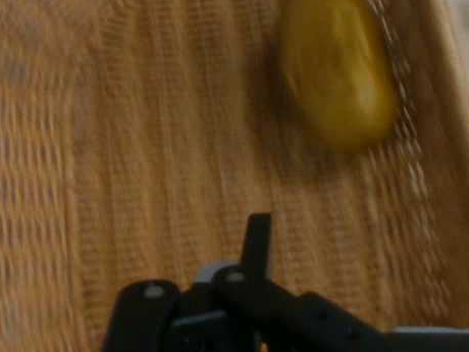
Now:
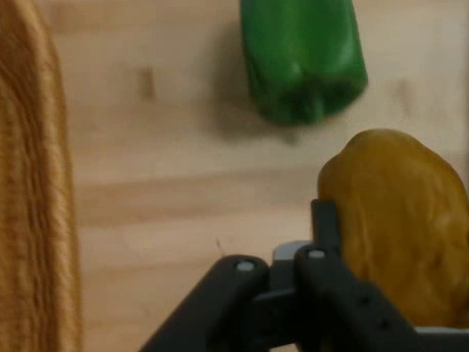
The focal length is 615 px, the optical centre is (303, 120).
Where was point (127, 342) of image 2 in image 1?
out of view
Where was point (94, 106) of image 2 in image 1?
hidden
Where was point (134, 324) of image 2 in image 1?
out of view
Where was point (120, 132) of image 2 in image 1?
hidden
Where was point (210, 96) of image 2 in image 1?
out of view
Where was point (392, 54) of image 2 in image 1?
out of view
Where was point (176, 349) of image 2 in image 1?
on the gripper
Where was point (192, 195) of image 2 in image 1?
out of view
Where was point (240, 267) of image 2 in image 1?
on the gripper
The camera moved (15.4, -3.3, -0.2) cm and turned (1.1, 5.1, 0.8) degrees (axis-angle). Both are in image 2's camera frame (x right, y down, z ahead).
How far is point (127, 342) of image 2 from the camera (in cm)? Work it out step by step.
In image 1: out of view, so can't triangulate
Estimated depth ≈ 33.1 cm
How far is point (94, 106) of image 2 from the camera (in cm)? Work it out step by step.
In image 1: hidden, so can't triangulate
Estimated depth ≈ 36.4 cm
